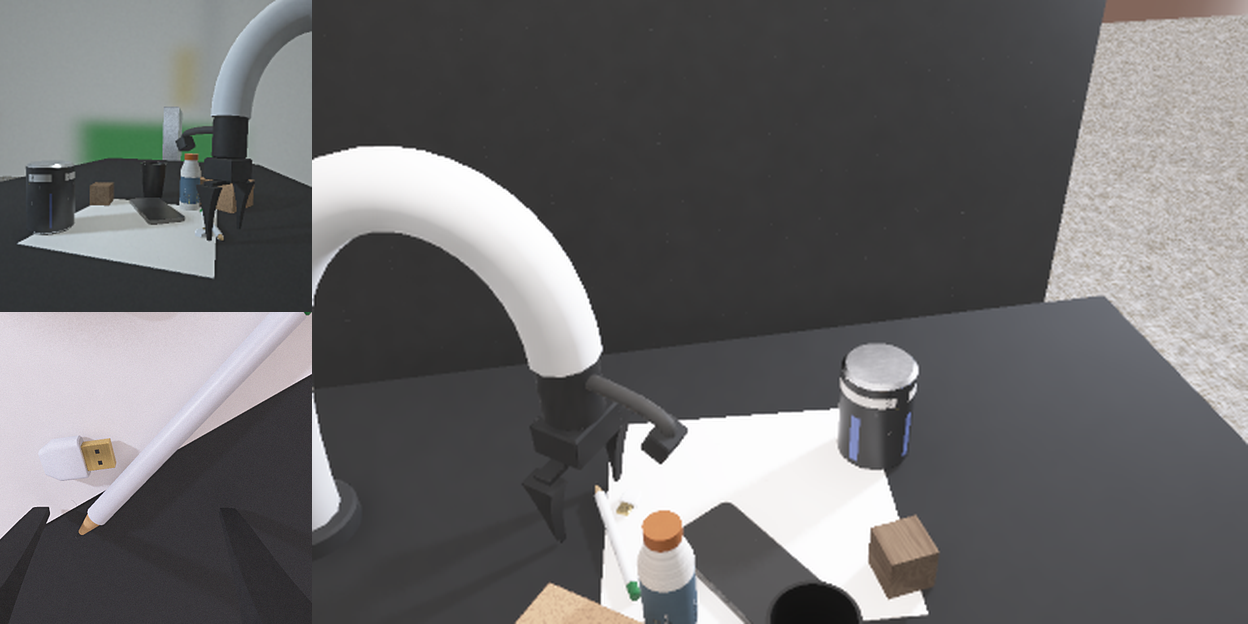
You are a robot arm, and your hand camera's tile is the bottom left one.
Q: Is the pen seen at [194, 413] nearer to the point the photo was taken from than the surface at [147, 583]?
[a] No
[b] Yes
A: b
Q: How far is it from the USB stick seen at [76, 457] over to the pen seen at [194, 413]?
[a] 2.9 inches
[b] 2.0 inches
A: b
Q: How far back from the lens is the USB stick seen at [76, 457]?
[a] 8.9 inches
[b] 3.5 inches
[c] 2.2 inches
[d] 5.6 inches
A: d
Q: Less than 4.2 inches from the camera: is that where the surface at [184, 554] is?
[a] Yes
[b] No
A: b
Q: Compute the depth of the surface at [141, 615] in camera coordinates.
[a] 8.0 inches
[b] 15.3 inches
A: a
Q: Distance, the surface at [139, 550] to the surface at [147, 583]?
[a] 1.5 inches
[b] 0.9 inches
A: b
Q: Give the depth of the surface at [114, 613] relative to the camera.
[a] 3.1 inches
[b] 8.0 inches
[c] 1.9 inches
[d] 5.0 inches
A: b
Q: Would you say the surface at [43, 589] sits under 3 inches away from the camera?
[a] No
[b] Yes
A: a
